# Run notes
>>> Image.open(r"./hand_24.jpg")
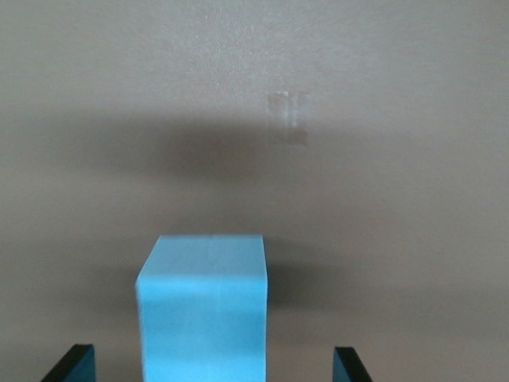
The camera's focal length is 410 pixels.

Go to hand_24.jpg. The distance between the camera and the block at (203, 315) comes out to 0.193 m.
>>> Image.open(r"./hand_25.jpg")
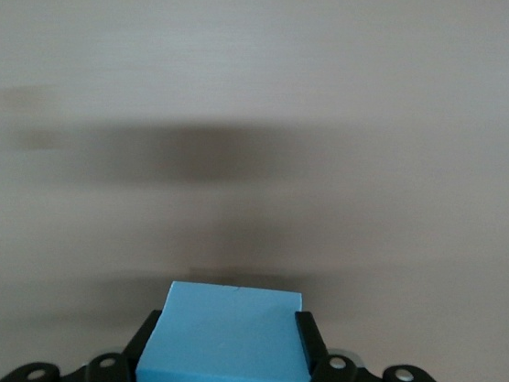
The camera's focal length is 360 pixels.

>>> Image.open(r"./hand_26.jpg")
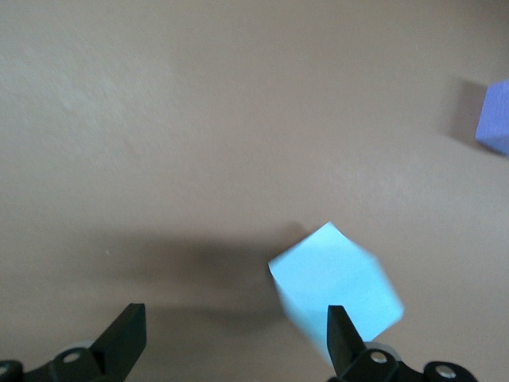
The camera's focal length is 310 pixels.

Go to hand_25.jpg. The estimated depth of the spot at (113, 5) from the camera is 0.147 m.
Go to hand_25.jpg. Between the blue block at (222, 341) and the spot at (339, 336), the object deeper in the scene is the spot at (339, 336).
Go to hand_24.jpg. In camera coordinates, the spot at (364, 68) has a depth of 0.237 m.
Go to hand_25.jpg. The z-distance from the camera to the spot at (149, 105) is 0.159 m.
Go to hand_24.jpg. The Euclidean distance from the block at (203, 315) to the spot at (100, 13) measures 0.173 m.
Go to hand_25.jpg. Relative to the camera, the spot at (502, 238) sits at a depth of 0.197 m.
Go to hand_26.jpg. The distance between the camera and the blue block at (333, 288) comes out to 0.225 m.
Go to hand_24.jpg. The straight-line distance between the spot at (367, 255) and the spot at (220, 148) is 0.118 m.
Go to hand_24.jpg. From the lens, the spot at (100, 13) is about 0.223 m away.
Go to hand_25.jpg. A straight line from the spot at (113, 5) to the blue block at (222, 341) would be 0.142 m long.
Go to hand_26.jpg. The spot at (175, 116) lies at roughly 0.217 m from the camera.
